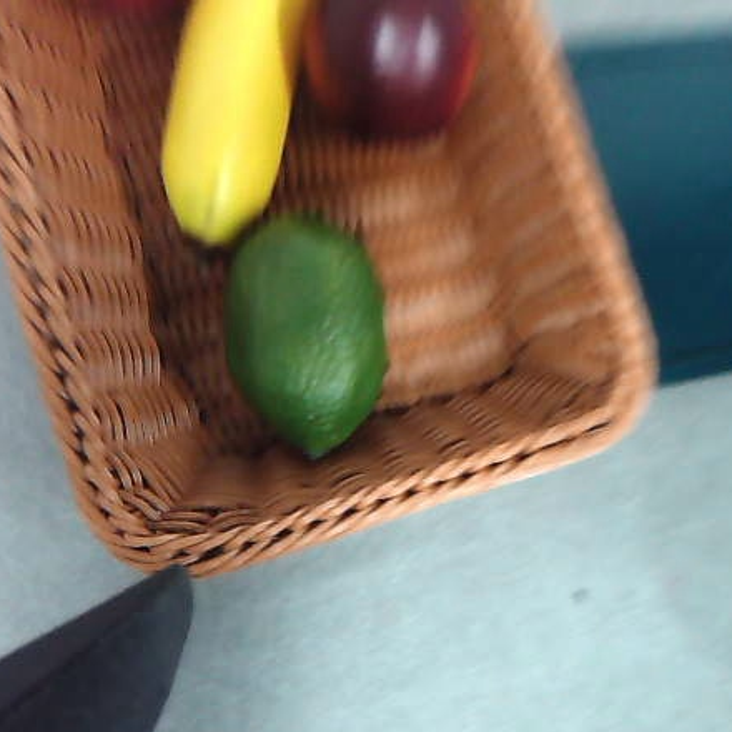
the avocado, width
0.054 m
Longest visible extent of the avocado?
0.085 m
I'd like the distance from the camera to the basket.
0.281 m
